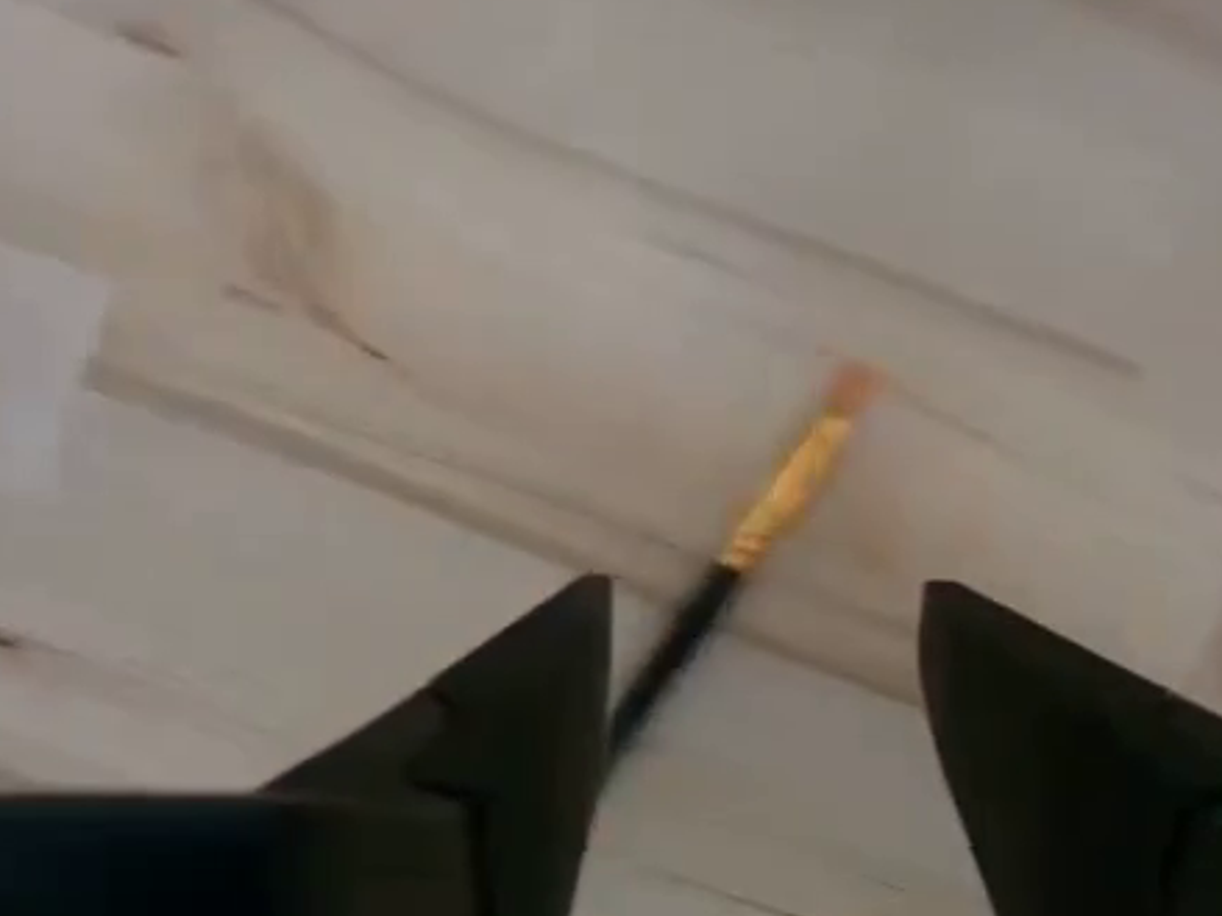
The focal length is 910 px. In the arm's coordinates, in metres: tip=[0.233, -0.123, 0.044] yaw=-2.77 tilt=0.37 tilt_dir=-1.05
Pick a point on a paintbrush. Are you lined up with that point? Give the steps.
Paintbrush: at (808, 466)
Going straight down, the gripper lands at: (758, 563)
Offset right in the picture ≈ 0.009 m
Offset up in the picture ≈ 0.018 m
Picture right, in the arm's axes = (cos(yaw), sin(yaw)) = (cos(-2.77), sin(-2.77)) = (-0.932, -0.363)
Picture up, in the arm's axes = (-sin(yaw), cos(yaw)) = (0.363, -0.932)
Move = offset right × picture right + offset up × picture up = 0.009 × (-0.932, -0.363) + 0.018 × (0.363, -0.932) = (-0.002, -0.020) m
Goal = tip + move = (0.233, -0.123) + (-0.002, -0.020) = (0.231, -0.143) m
Distance to move = √((-0.002)² + (-0.020)²) = 0.02010 m
Lined up (within 0.02 m)? 0.02010 ≥ 0.02, so no
